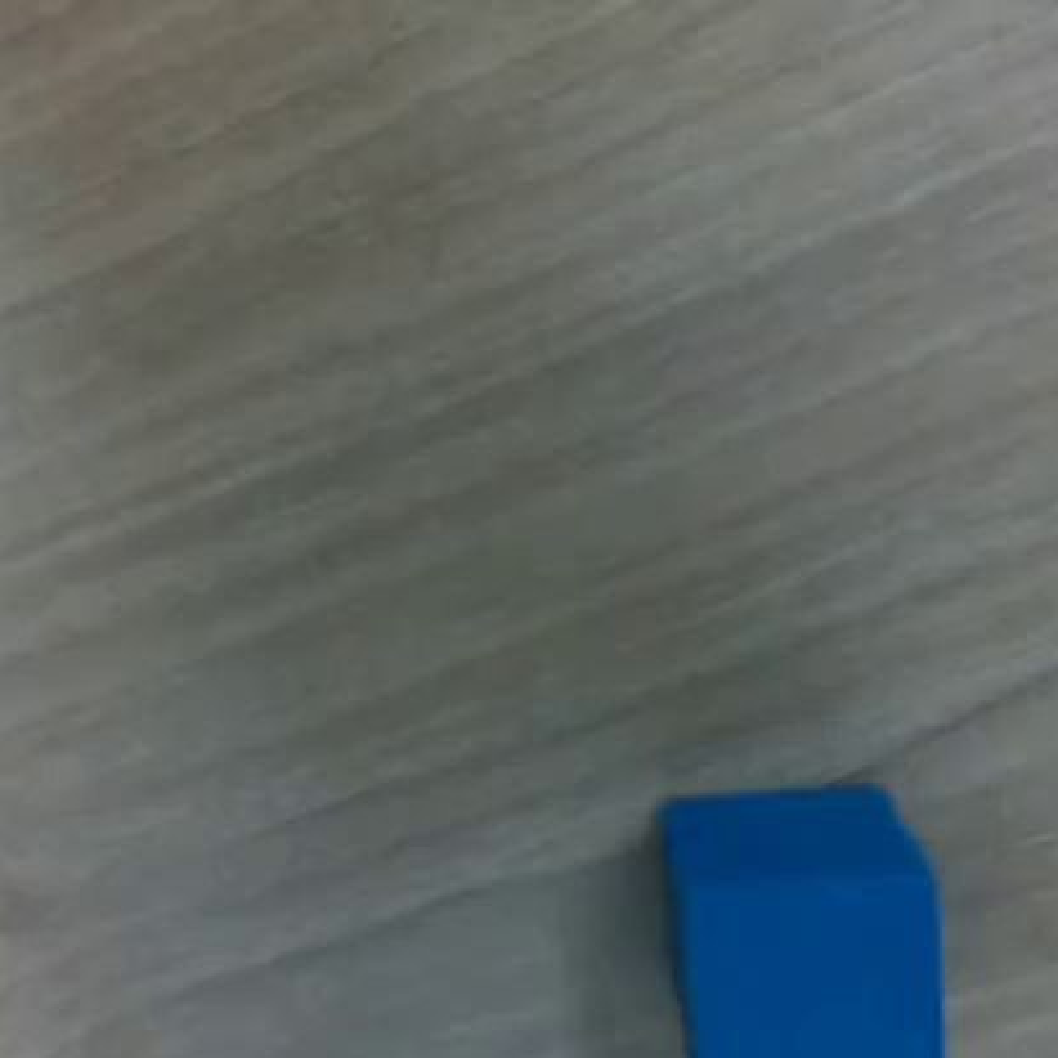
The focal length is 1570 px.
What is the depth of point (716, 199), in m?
0.17
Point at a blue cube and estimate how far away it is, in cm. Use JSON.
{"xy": [804, 946], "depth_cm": 15.8}
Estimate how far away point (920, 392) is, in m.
0.17
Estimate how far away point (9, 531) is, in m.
0.18
